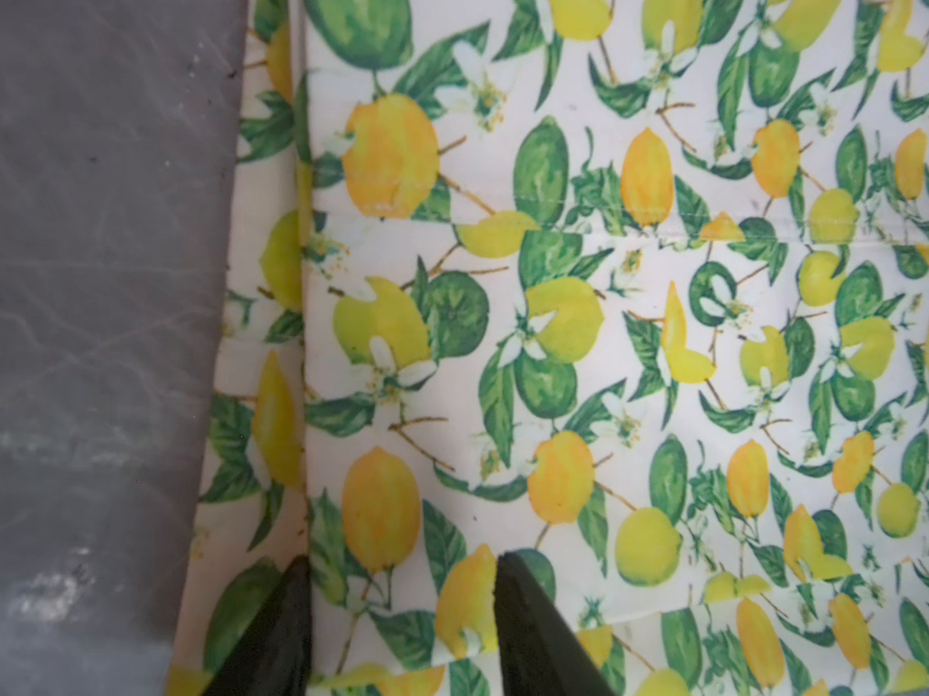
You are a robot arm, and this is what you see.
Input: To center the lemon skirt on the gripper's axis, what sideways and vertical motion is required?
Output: Right 63 millimetres, then up 47 millimetres.
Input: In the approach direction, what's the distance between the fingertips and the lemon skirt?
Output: 52 millimetres.
